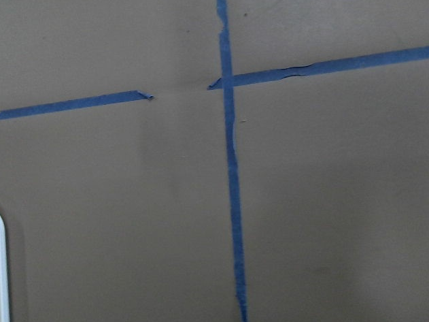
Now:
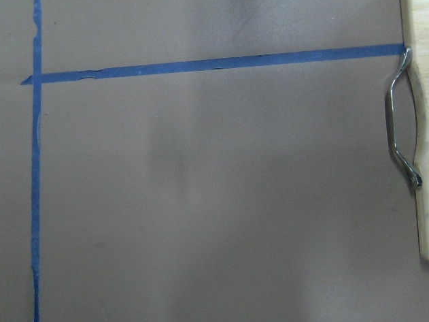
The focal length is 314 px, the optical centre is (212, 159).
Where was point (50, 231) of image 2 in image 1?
[258, 255]
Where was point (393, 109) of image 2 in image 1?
out of view
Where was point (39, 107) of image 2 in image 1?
[232, 114]
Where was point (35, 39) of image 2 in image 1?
[221, 35]
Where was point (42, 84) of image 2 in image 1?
[234, 88]
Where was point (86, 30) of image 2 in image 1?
[286, 20]
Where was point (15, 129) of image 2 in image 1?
[204, 140]
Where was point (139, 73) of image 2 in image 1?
[361, 65]
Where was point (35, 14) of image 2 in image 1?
[219, 7]
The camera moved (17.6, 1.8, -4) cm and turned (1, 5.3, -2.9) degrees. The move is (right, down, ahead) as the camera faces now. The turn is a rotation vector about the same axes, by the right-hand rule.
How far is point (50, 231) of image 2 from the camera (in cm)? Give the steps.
Match in image 1: (258, 255)
Lens distortion: small
Without the rotation = (258, 255) rotated by (-1, -5.3, 2.9) degrees = (224, 262)
Disparity in x = 224 - 50 = 174 px
Pixels from centre = 224 - 212 = 12 px
Depth = (focal length * move right - pixels from centre * move ahead) / disparity = (314 * 17.6 - 12 * (-4)) / 174 = (5526.4 - (-48)) / 174 = 5574.4 / 174 = 32.0 cm
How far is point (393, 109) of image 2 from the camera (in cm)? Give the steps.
Match in image 1: out of view, so can't triangulate
Depth ~ 27.3 cm
